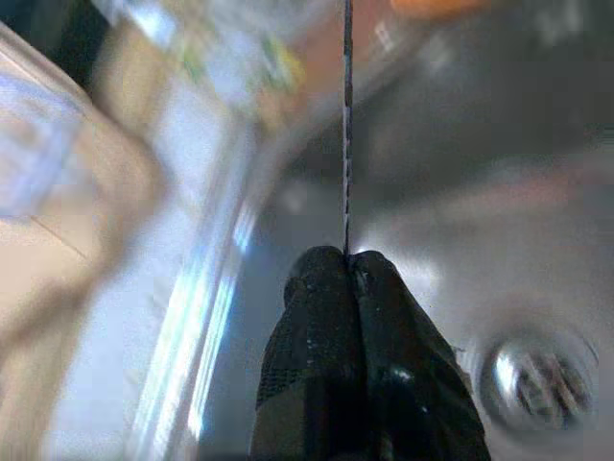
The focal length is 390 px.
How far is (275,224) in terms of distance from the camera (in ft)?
1.232

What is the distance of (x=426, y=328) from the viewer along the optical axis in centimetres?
6.6

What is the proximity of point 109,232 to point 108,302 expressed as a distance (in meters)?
0.072

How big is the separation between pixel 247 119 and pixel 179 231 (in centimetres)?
14.8

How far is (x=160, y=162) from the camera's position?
0.431 meters

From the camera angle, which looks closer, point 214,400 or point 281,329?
point 281,329

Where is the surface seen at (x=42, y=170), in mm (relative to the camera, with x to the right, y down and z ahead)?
(-238, -58, 341)

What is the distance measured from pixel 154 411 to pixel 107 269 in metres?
0.151

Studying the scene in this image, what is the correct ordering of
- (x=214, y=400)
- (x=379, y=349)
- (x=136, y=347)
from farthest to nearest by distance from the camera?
(x=136, y=347)
(x=214, y=400)
(x=379, y=349)

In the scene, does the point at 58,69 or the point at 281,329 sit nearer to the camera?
the point at 281,329

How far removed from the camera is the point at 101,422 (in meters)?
0.379

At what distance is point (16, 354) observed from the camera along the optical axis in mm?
371

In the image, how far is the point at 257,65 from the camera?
0.357 m

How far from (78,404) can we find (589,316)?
1.450ft

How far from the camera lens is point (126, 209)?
395 millimetres

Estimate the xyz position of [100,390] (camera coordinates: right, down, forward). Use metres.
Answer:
(-0.208, 0.154, 0.383)

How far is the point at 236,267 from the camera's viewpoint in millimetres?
369
